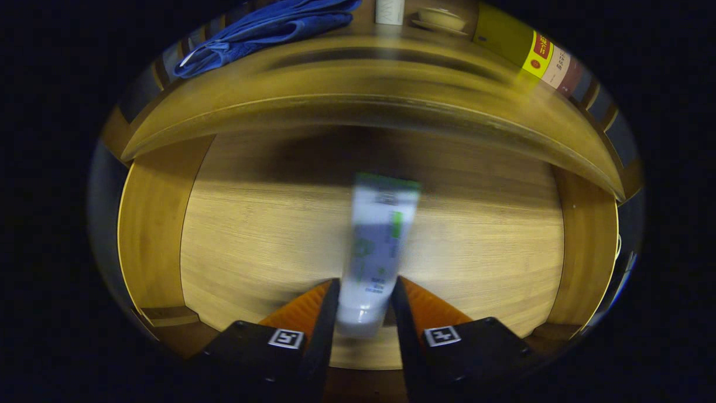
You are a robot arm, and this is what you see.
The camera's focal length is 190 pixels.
- Judging from the image, how far is the point at (344, 173) from the open drawer near (489, 237)?
- Roughly 14.9 cm.
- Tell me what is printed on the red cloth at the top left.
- The cloth at the top left is blue, not red.
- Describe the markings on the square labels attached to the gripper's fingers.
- Black-and-white, blocky marker patterns
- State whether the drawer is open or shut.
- Open
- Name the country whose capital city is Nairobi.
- Kenya
